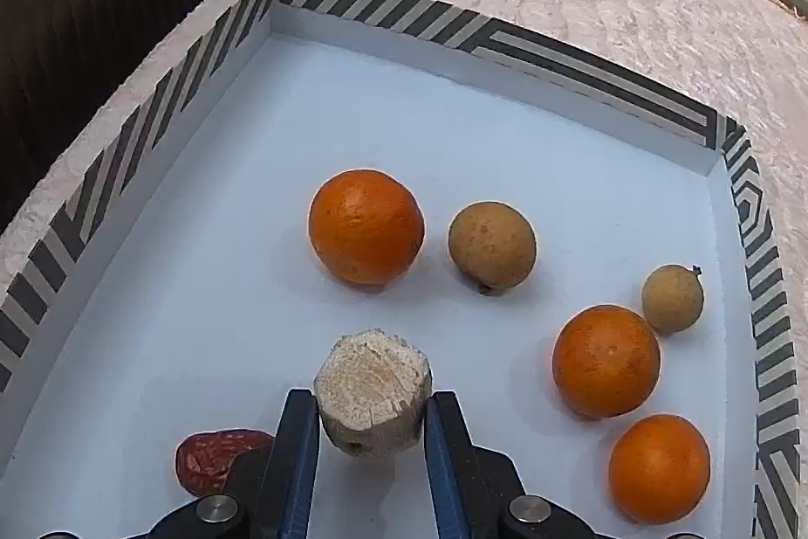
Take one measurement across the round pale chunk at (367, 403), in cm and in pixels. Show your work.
Physical span ≈ 2.8 cm
Opposite edges: (353, 454), (387, 335)
Apparent span = √((387 − 353)² + (454 − 335)²) = 124 px
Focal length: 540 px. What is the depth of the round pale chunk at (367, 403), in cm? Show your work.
Distance from the camera = focal length × physical span ÷ apparent span = 540 × 2.8 ÷ 124 = 12.2 cm
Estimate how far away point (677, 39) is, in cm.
29.3
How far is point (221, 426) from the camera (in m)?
0.139
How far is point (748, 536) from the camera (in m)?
0.120
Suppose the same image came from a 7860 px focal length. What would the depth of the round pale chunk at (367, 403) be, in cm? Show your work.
Distance from the camera = focal length × physical span ÷ apparent span = 7860 × 2.8 ÷ 124 = 177.5 cm
